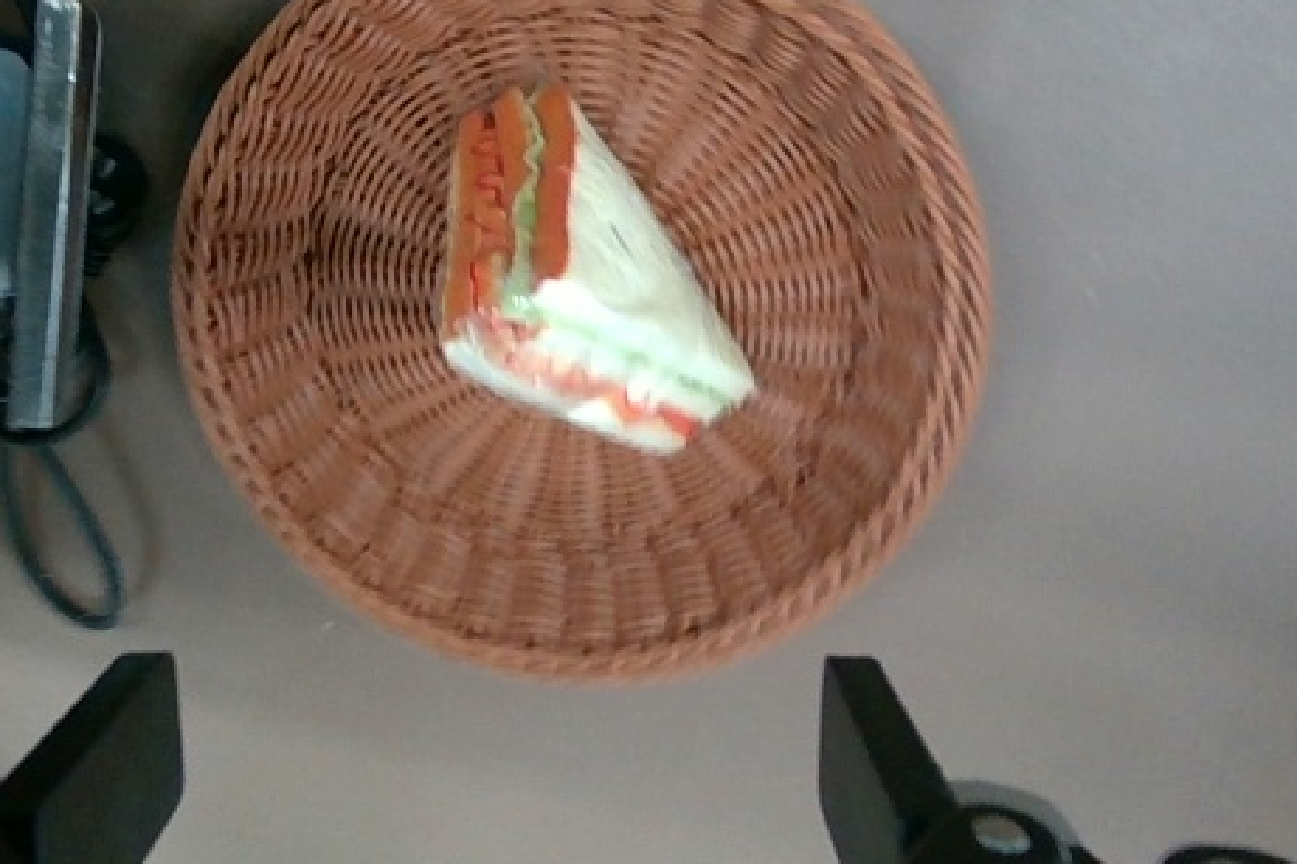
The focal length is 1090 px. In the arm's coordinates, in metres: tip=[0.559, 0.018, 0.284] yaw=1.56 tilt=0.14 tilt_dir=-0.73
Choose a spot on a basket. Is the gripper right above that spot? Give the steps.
Basket: at (865, 195)
Going straight down, the gripper lands at: (597, 345)
Error right in the picture ≈ 0.091 m
Error up in the picture ≈ 0.031 m
Picture right, in the arm's axes = (cos(yaw), sin(yaw)) = (cos(1.56), sin(1.56)) = (0.011, 1.000)
Picture up, in the arm's axes = (-sin(yaw), cos(yaw)) = (-1.000, 0.011)
Move = error right · picture right + error up · picture up = 0.091 · (0.011, 1.000) + 0.031 · (-1.000, 0.011) = (-0.030, 0.091) m
New position = tip + move = (0.559, 0.018) + (-0.030, 0.091) = (0.529, 0.109) m
Length of the move = √((-0.030)² + 0.091²) = 0.096 m
Lined up (within 0.02 m)? 0.096 ≥ 0.02, so no
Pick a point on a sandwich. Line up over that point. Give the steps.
Sandwich: at (580, 282)
Going straight down, the gripper lands at: (597, 345)
Error right in the picture ≈ -0.004 m
Error up in the picture ≈ 0.022 m
Picture right, in the arm's axes = (cos(yaw), sin(yaw)) = (cos(1.56), sin(1.56)) = (0.011, 1.000)
Picture up, in the arm's axes = (-sin(yaw), cos(yaw)) = (-1.000, 0.011)
Move = error right · picture right + error up · picture up = -0.004 · (0.011, 1.000) + 0.022 · (-1.000, 0.011) = (-0.022, -0.004) m
New position = tip + move = (0.559, 0.018) + (-0.022, -0.004) = (0.537, 0.014) m
Length of the move = √((-0.022)² + (-0.004)²) = 0.022 m
Lined up before the move (within 0.02 m)? 0.022 ≥ 0.02, so no
